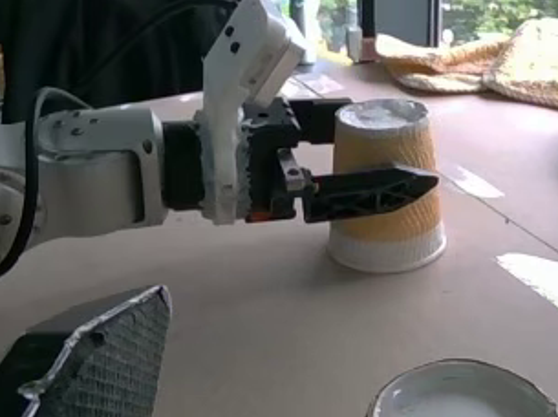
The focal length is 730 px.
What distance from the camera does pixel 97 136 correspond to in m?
0.360

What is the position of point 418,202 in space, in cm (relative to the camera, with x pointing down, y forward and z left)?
(-0.3, 40.1, -7.8)

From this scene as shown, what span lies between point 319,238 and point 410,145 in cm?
9.6

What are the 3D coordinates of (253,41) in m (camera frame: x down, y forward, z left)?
(-0.078, 0.343, 0.011)

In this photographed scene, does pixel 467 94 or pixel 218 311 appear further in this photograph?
pixel 467 94

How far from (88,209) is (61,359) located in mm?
297

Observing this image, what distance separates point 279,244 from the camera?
455 millimetres

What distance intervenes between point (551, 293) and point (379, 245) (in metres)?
0.099

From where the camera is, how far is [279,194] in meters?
0.369

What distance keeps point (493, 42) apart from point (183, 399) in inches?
21.06

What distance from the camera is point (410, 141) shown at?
1.287 feet

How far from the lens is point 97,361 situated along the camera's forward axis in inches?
3.15

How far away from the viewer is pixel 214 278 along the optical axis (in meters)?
0.423

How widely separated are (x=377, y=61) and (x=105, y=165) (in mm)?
492

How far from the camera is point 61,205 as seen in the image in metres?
0.358

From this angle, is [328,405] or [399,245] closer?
[328,405]

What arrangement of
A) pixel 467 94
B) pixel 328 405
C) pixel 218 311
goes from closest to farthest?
1. pixel 328 405
2. pixel 218 311
3. pixel 467 94

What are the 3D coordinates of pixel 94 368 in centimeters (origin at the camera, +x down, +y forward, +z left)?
(1.7, 7.9, 1.9)

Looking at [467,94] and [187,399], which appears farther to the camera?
[467,94]

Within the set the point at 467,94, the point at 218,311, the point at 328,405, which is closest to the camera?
the point at 328,405

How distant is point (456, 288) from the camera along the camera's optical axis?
39.5cm

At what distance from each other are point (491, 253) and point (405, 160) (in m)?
0.083

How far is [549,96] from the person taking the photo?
0.644 meters
